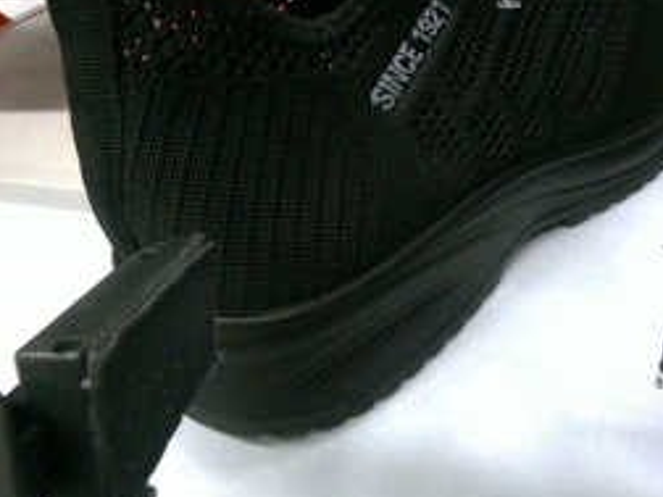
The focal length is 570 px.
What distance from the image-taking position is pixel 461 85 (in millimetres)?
158

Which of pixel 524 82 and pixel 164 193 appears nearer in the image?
pixel 164 193

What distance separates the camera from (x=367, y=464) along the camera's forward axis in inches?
5.65

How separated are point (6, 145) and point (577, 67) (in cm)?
26.3

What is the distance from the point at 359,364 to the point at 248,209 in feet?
0.158

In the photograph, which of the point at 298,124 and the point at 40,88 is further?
the point at 40,88

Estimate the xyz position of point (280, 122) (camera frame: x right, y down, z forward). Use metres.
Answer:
(-0.012, -0.030, 0.135)

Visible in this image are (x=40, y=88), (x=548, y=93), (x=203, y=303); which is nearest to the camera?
(x=203, y=303)

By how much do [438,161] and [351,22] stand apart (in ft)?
0.140

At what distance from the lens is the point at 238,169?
132 mm

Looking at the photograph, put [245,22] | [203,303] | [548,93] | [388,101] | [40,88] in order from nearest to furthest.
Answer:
[203,303], [245,22], [388,101], [548,93], [40,88]

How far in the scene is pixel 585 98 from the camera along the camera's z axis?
0.175 metres

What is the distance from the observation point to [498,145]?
15.9 cm

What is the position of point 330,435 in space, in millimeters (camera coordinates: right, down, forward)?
(0, 49, 151)

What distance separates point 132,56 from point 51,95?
240 millimetres

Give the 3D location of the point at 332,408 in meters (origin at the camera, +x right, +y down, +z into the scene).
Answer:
(0.001, 0.041, 0.147)

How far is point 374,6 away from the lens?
15.2 centimetres

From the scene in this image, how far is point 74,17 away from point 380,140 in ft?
0.236

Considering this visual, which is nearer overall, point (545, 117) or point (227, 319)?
point (227, 319)

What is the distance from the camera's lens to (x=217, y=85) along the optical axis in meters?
0.129

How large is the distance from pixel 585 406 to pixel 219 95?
11.9cm

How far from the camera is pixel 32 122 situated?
305mm

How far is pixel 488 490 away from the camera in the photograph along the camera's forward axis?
0.436 feet
